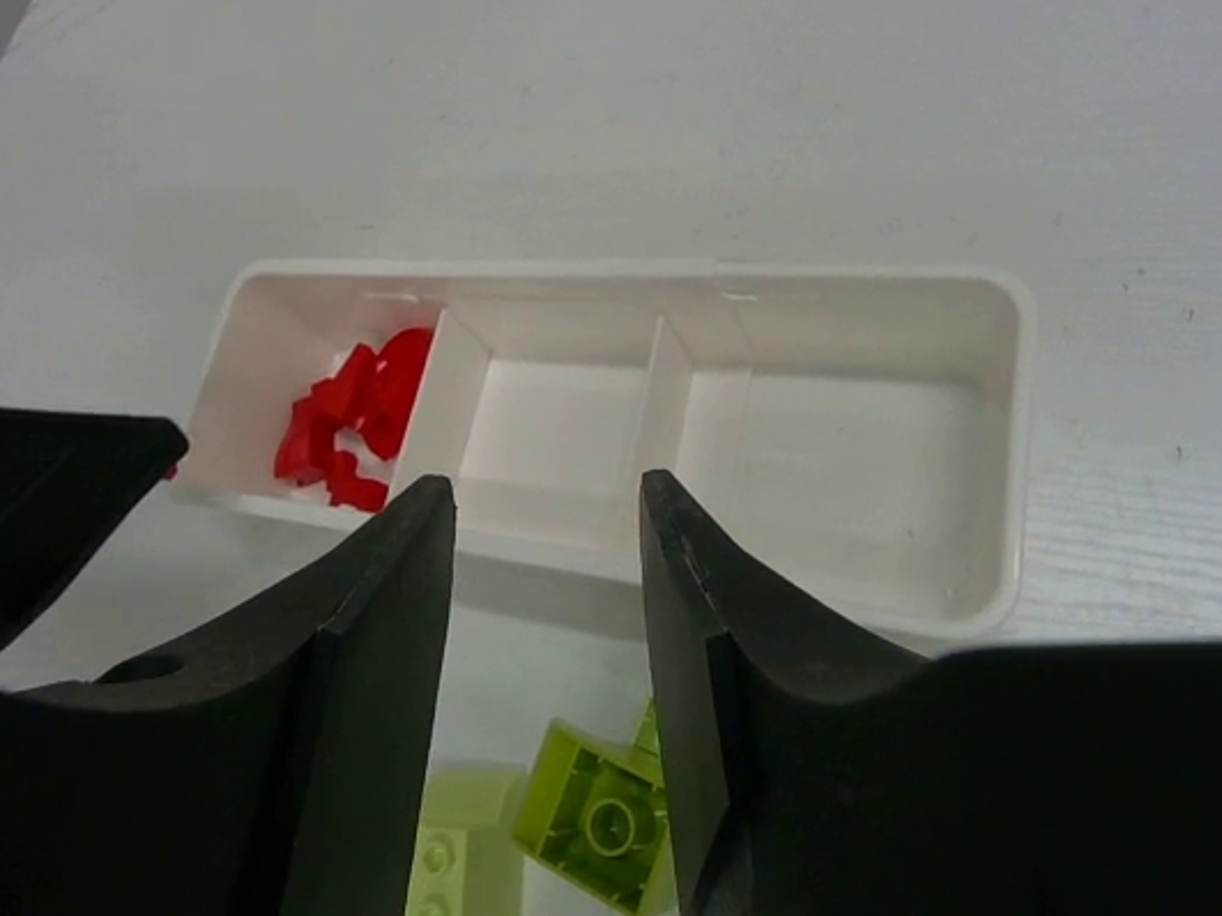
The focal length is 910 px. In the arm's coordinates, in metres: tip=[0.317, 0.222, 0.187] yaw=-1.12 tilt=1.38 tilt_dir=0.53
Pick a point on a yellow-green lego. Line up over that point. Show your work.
Yellow-green lego: pixel (597, 825)
Where the gripper would land: (777, 661)
Offset right in the image ≈ -0.038 m
Offset up in the image ≈ -0.046 m
Image right, in the arm's axes = (cos(yaw), sin(yaw)) = (cos(-1.12), sin(-1.12)) = (0.436, -0.900)
Image up, in the arm's axes = (-sin(yaw), cos(yaw)) = (0.900, 0.436)
Move = offset right × image right + offset up × image up = -0.038 × (0.436, -0.900) + (-0.046) × (0.900, 0.436) = (-0.058, 0.014) m
Goal = tip + move = (0.317, 0.222) + (-0.058, 0.014) = (0.259, 0.236) m
Distance to move = √((-0.058)² + 0.014²) = 0.060 m
Lined up already (within 0.02 m)? 0.060 ≥ 0.02, so no
